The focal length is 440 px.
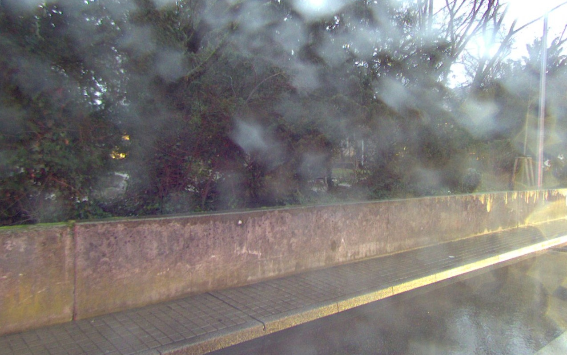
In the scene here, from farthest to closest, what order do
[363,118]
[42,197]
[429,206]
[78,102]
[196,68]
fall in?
[196,68]
[363,118]
[429,206]
[78,102]
[42,197]

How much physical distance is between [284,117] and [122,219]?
2.96m

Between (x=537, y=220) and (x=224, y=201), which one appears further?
(x=537, y=220)

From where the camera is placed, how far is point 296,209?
7.37 metres

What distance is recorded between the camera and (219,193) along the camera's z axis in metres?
7.14

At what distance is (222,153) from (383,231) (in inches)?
112

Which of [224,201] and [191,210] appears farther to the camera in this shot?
[224,201]

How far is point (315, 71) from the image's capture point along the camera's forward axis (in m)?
9.78

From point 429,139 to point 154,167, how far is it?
615 centimetres

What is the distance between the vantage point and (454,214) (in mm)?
8264

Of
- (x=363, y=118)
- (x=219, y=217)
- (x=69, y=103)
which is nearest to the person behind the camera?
(x=69, y=103)

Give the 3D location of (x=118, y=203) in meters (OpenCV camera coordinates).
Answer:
(-2.82, 0.43, 7.50)

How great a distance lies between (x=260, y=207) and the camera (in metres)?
7.06

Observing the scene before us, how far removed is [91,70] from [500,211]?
27.7 feet

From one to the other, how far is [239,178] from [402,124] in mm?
4368

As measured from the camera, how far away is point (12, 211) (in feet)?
16.6

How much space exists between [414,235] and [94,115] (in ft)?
17.1

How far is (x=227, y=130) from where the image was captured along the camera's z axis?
6283 millimetres

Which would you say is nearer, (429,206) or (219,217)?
(219,217)

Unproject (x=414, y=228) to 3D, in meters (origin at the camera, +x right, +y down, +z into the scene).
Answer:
(2.15, 0.80, 7.34)

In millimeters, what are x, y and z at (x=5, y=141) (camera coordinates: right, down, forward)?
(-3187, -391, 4973)

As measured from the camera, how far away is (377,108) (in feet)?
28.2

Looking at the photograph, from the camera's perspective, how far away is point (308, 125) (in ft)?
23.7
